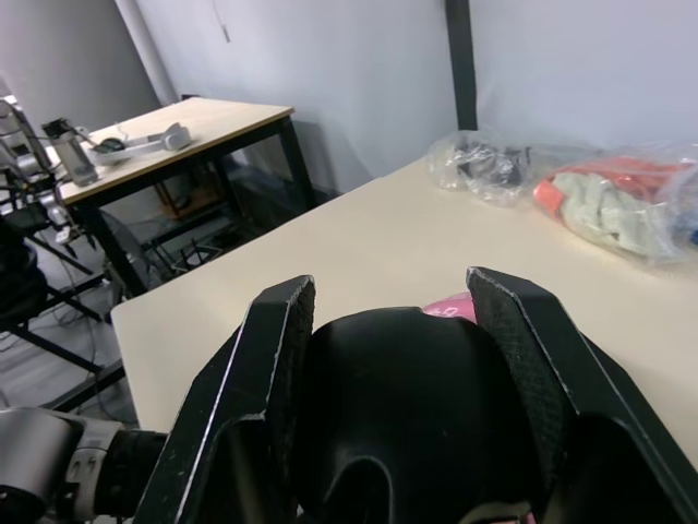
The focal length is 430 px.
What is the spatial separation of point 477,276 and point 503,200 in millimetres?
672

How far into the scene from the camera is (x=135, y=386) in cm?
56.7

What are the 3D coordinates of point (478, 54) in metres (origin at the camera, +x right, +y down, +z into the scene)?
(0.292, -0.461, 0.955)

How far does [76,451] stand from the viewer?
30.3 centimetres

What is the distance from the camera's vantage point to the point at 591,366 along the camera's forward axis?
0.06 metres

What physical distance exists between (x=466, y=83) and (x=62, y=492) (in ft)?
3.43

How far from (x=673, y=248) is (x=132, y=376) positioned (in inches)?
28.00

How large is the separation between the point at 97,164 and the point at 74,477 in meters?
1.35

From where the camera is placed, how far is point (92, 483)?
295mm

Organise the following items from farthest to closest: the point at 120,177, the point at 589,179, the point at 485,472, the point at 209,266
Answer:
the point at 120,177 > the point at 209,266 > the point at 589,179 > the point at 485,472

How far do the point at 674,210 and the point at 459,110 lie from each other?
648 mm

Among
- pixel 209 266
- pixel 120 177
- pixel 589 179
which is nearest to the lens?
pixel 589 179

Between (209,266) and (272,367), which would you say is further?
(209,266)

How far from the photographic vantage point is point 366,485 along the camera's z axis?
0.200 feet

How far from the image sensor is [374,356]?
0.08 m

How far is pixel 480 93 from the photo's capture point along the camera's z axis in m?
1.00

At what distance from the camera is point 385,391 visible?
70 mm

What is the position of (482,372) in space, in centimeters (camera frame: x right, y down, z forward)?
(2.3, 2.0, 7.4)

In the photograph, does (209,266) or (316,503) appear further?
(209,266)

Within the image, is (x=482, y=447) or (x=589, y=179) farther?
(x=589, y=179)

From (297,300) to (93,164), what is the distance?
1589mm

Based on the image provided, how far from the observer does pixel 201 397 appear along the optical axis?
0.200 feet

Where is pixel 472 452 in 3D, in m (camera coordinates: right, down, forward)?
(0.019, 0.029, 0.064)
